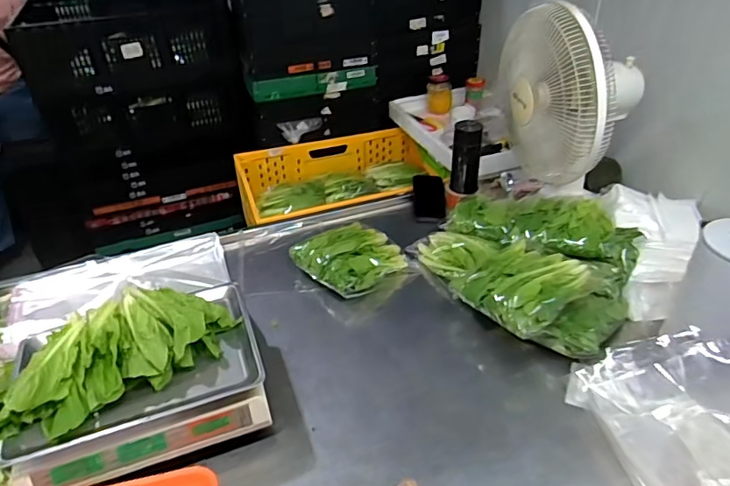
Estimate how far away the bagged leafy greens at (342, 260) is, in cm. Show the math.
Endpoints: (289, 249), (408, 266)
Physical size ≈ 25.5 cm
Apparent size = √((408 - 289)² + (266 - 249)²) = 120 px
Focal length ≈ 510 px
Depth = focal length · physical size / apparent size = 510 · 25.5 / 120 = 108.4 cm
